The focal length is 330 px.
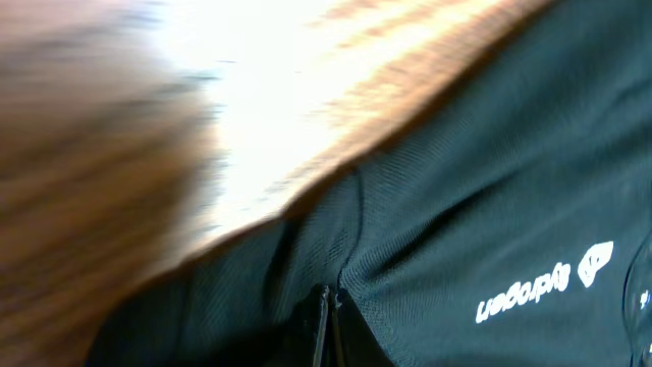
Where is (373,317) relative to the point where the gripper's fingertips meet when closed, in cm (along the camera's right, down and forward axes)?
(1.6, 1.1, 1.5)

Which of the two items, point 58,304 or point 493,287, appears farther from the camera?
point 493,287

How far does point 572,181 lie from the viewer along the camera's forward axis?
0.507 ft

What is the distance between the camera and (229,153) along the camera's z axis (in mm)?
80

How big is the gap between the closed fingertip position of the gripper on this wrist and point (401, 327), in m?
0.039

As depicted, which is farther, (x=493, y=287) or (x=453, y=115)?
(x=493, y=287)

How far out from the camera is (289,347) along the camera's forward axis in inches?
2.37

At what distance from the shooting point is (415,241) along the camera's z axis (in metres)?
0.115

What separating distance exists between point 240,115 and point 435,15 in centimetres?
7.0

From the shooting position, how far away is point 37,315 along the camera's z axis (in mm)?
67

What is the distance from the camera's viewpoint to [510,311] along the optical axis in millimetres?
151

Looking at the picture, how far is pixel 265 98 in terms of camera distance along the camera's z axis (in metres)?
0.081

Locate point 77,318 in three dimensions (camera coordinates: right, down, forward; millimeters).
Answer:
(-54, 29, 71)

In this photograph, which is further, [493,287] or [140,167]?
[493,287]

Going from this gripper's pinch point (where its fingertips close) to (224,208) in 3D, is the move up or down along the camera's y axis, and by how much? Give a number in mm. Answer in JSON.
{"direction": "up", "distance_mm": 28}

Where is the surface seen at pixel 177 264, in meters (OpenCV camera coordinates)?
(-0.036, 0.019, 0.079)

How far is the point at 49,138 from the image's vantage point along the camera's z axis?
2.45 inches

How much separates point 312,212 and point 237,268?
2.5cm

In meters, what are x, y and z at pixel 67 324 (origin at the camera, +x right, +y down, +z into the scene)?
(-0.055, 0.030, 0.070)

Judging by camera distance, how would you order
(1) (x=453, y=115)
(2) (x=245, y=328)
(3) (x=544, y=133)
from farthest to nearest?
(3) (x=544, y=133) → (1) (x=453, y=115) → (2) (x=245, y=328)

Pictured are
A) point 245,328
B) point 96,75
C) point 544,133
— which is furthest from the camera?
point 544,133

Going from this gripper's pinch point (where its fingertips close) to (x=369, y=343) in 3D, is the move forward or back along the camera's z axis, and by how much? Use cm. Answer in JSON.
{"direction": "back", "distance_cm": 3.3}

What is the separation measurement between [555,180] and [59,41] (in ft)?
0.585

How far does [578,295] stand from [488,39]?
15.3cm

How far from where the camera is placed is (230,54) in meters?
0.075

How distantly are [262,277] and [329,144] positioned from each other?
0.041 metres

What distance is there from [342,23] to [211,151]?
4.8 centimetres
